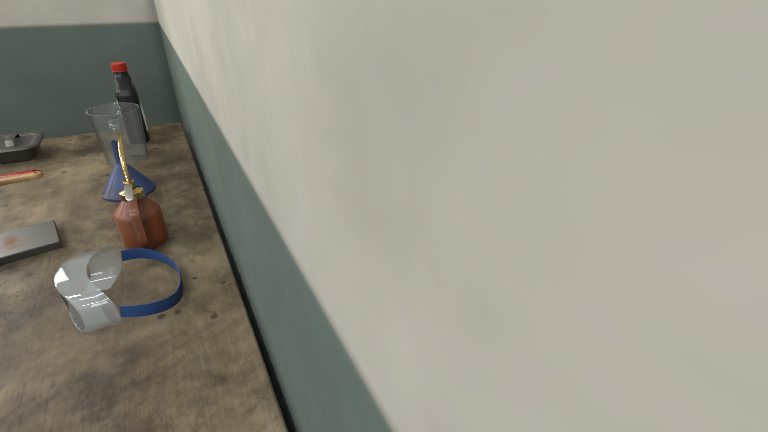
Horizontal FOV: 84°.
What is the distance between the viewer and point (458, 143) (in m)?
0.093

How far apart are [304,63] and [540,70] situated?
12.6cm

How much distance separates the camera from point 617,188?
61 mm

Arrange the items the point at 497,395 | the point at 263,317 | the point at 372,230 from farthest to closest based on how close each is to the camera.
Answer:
1. the point at 263,317
2. the point at 372,230
3. the point at 497,395

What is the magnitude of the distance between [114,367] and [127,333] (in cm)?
6.3

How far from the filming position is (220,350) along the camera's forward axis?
1.947ft

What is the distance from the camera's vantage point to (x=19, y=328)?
62.5cm

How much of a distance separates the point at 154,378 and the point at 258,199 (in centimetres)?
34.8

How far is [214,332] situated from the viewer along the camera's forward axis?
0.623 meters

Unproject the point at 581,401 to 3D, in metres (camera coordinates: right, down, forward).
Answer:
(0.036, 0.034, 0.077)

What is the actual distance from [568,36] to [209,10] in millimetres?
392

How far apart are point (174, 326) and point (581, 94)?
68.8 cm

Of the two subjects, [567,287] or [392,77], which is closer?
[567,287]

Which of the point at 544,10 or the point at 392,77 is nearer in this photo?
the point at 544,10

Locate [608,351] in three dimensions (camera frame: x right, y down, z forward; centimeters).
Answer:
(3.7, 2.2, 6.9)

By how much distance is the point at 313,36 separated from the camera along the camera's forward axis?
0.158m

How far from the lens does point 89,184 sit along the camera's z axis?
1042mm

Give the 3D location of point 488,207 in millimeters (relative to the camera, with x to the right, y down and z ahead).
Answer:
(22, -2, 89)

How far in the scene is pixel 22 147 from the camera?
1125 mm

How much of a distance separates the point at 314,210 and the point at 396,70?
114mm

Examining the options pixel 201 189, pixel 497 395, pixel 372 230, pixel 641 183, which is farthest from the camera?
pixel 201 189

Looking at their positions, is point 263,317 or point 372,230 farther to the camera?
point 263,317

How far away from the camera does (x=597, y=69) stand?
0.197 feet
